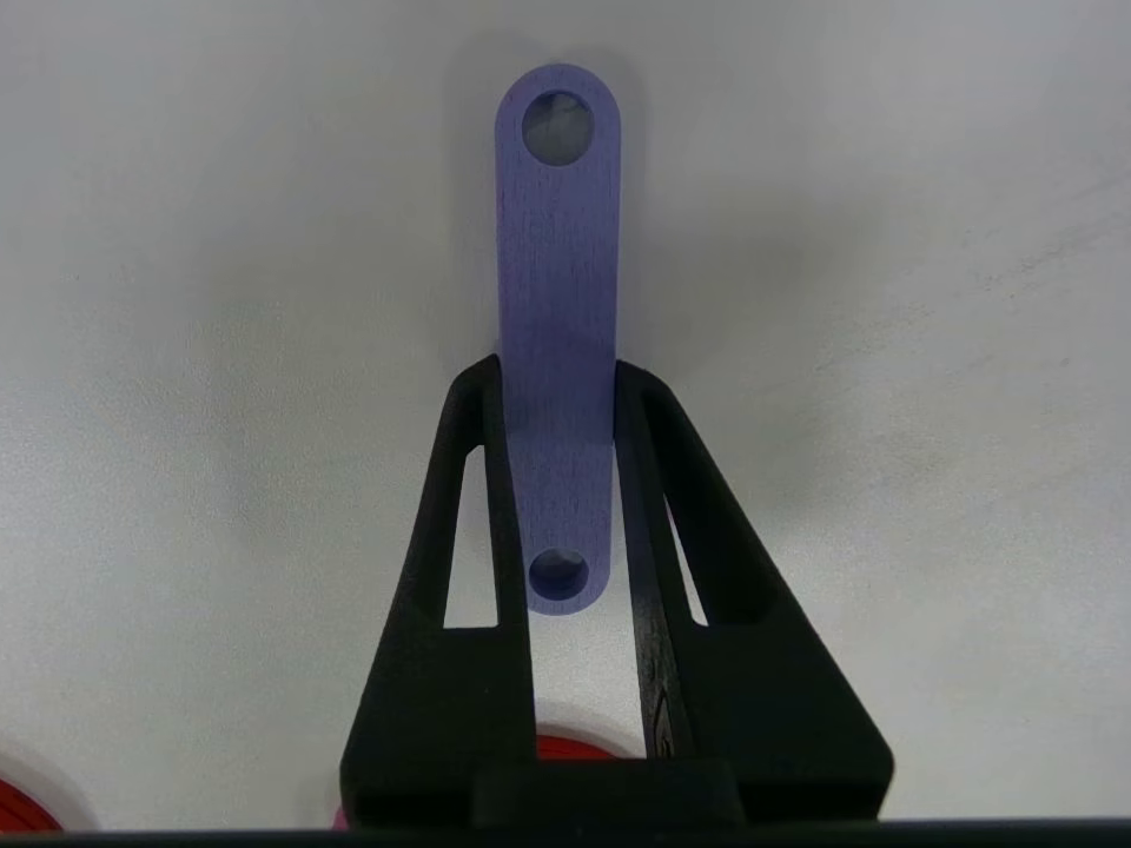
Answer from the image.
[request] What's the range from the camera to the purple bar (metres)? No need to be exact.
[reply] 0.10 meters.
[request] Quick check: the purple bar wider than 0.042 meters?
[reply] No.
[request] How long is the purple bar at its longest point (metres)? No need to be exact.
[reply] 0.08 meters.
